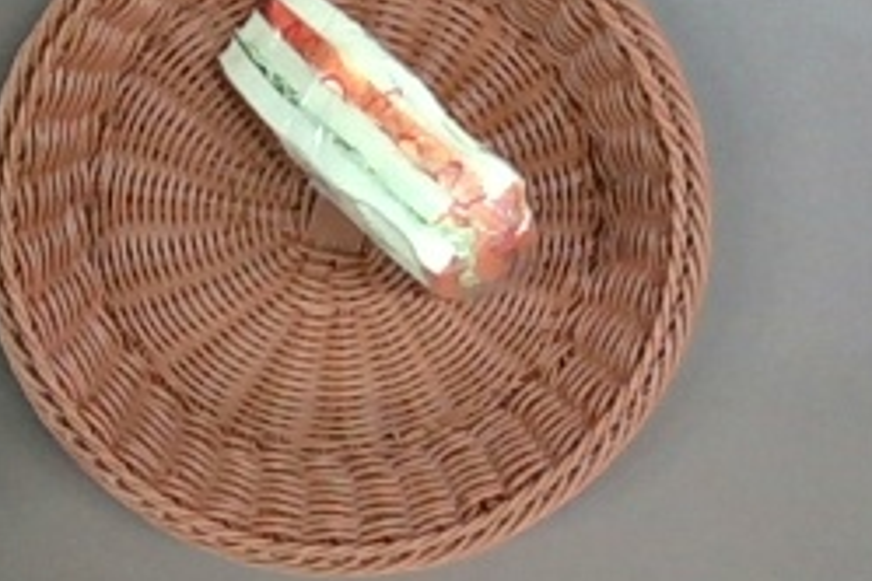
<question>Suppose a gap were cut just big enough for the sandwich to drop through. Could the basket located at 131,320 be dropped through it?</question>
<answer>no</answer>
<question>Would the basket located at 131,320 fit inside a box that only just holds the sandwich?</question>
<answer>no</answer>
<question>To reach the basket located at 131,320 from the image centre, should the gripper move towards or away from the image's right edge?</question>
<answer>away from</answer>
